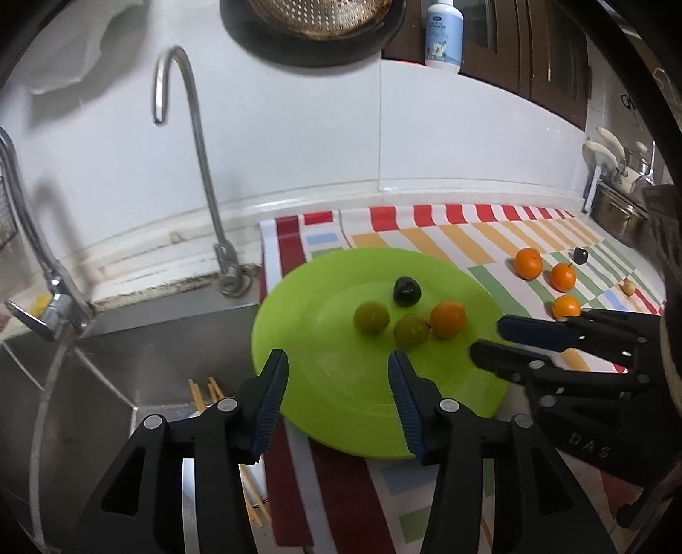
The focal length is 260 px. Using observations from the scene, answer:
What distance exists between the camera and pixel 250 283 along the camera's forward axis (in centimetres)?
30.4

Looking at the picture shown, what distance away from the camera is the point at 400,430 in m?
0.14

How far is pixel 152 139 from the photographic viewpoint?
0.23 metres

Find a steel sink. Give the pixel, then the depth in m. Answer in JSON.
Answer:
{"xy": [128, 362], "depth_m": 0.283}

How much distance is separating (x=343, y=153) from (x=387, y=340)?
25.7 centimetres

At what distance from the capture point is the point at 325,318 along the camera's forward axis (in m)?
0.23

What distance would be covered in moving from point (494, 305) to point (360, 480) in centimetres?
19.0

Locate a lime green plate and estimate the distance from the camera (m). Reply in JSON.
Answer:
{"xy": [341, 384], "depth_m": 0.182}

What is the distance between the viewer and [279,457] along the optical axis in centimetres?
14.4

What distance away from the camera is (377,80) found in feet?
0.86

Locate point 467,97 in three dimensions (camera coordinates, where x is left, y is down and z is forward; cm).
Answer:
(-20.5, -30.3, 29.3)

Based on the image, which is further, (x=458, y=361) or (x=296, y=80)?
(x=296, y=80)

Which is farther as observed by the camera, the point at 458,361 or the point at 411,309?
the point at 411,309

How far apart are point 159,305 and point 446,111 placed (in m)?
0.49

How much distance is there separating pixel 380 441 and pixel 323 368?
0.07 meters

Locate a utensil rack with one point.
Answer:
(614, 200)

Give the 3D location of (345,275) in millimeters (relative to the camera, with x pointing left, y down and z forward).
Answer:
(-8, -15, 268)

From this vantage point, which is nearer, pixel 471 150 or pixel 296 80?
pixel 296 80

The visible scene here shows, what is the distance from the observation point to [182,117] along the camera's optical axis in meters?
0.23

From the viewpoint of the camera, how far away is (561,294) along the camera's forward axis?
25.1cm
